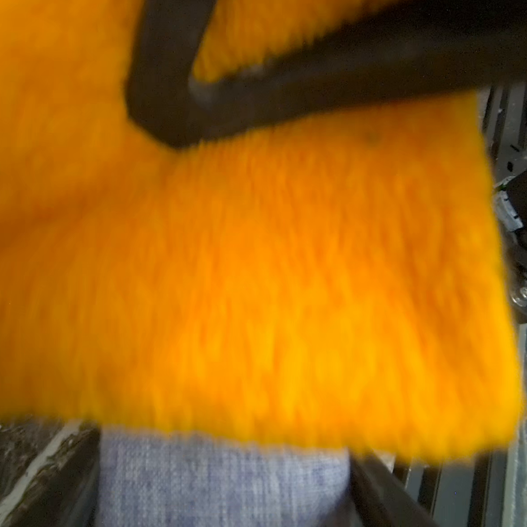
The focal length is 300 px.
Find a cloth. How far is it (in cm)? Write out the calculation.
Location: (197, 481)
Endpoints: (100, 477), (348, 477)
Size in pixels = 348 − 100 = 248 px
Actual size ≈ 5.6 cm
Distance = focal length × actual size / size in pixels = 300 × 5.6 / 248 = 6.8 cm
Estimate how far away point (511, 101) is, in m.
0.367
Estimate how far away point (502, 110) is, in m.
0.357
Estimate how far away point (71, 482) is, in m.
0.073
